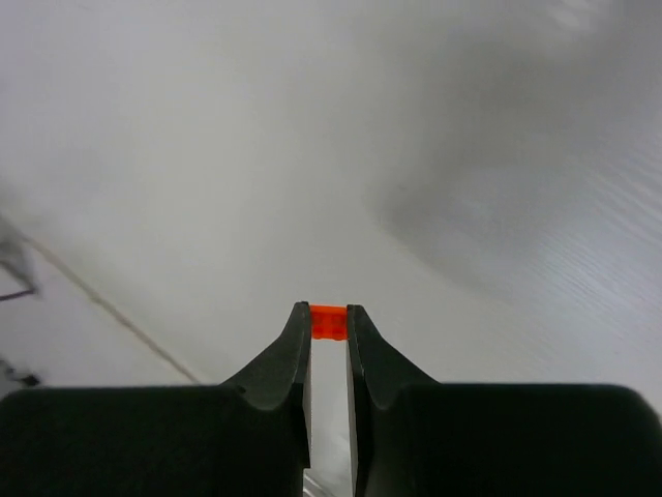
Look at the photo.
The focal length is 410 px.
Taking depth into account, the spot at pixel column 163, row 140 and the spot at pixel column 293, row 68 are 0.124 meters apart.
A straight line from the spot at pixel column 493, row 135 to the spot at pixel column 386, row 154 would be 0.050 meters long.
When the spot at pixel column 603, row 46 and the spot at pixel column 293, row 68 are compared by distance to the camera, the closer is the spot at pixel column 603, row 46.
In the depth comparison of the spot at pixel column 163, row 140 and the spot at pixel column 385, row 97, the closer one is the spot at pixel column 385, row 97.
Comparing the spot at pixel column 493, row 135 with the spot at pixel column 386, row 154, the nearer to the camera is the spot at pixel column 493, row 135.
